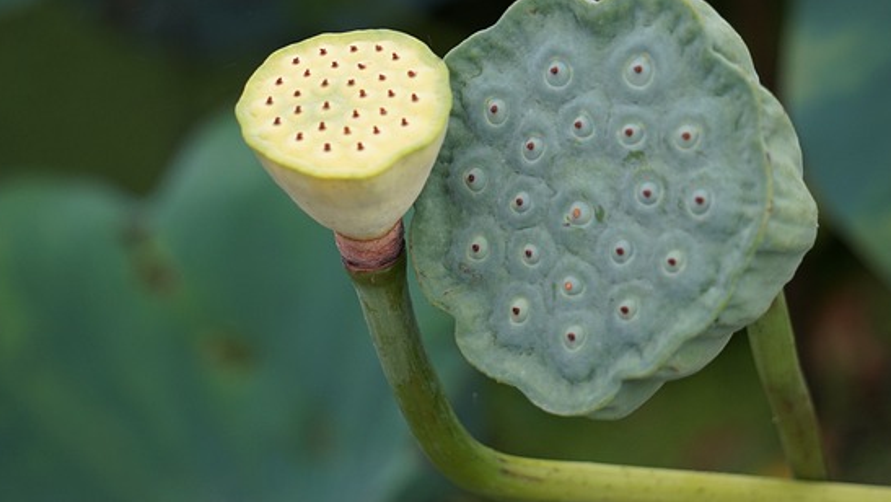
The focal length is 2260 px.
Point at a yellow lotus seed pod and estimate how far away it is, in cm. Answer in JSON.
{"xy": [349, 124], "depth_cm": 52.4}
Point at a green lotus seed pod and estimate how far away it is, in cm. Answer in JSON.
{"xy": [606, 196], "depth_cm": 54.2}
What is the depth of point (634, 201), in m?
0.538
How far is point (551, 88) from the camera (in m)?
0.548
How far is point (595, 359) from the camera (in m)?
0.542
